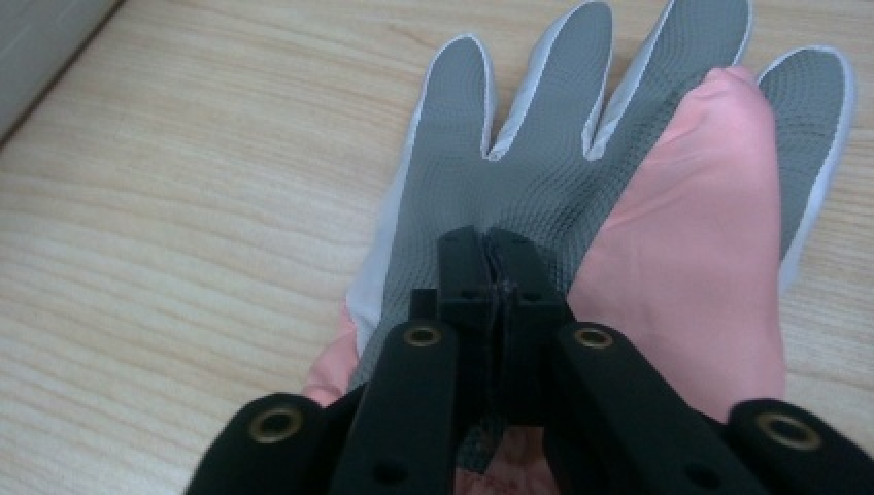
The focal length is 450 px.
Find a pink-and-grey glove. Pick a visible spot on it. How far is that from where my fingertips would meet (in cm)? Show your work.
Where the fingertips would meet: pixel (471, 281), depth ≈ 11.2 cm
Pink-and-grey glove: pixel (662, 188), depth ≈ 10.1 cm
Ahead = object depth - fingertip depth = 10.1 - 11.2 = -1.1 cm
Right of the fingertips ≈ 4.3 cm
Down from the fingertips ≈ -2.2 cm
Straight-line distance = sqrt(ahead^2 + right^2 + down^2) = sqrt((-1.1)^2 + 4.3^2 + (-2.2)^2) = 5.0 cm
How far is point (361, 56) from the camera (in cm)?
17.9
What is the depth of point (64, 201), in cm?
16.1
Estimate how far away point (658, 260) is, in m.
0.098
